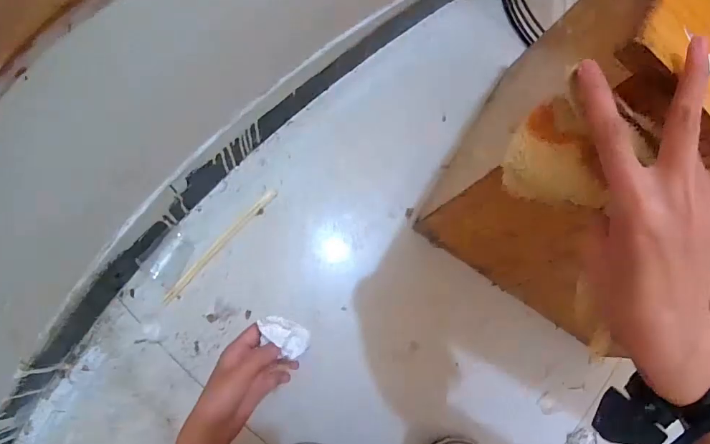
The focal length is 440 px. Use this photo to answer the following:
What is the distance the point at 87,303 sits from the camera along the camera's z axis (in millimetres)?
550

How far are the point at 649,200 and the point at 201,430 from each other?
15.80 inches

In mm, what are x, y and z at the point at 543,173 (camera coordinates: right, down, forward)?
(110, -31, 244)

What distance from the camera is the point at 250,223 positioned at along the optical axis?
0.61 meters

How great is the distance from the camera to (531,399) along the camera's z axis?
0.62m

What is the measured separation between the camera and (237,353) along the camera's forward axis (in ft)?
1.37

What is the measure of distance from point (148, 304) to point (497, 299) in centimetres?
52.4

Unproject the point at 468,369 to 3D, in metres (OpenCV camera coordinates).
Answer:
(0.168, 0.220, 0.617)

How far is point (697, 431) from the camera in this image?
0.19m

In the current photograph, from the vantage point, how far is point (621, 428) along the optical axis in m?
0.22

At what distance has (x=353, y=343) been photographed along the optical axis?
596 mm

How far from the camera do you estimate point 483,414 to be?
60.1cm

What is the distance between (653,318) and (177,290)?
562 millimetres

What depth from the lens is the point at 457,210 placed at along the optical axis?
49.3cm

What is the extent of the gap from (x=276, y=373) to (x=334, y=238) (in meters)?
0.23

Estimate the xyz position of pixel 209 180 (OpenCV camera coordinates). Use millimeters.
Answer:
(-201, -61, 584)
